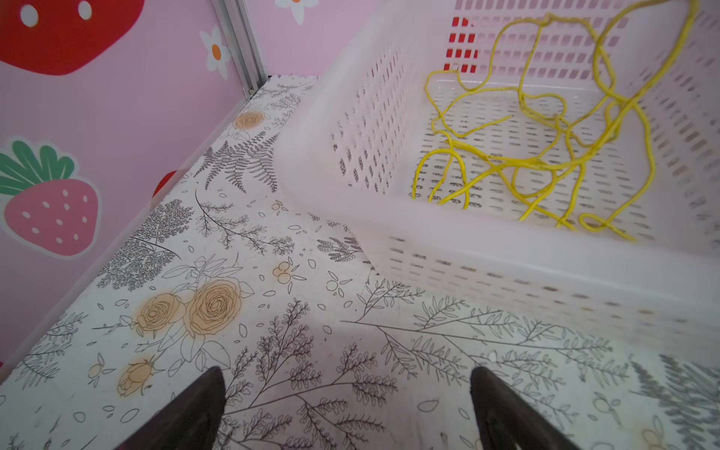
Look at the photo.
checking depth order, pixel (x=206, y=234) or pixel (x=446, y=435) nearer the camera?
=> Pixel (x=446, y=435) sits closer.
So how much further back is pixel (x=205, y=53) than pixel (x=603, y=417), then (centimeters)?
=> 23.1 cm.
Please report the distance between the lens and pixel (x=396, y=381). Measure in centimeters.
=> Pixel (x=396, y=381) sits about 14.3 cm away.
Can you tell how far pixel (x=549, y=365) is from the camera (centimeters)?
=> Approximately 14.1 cm.
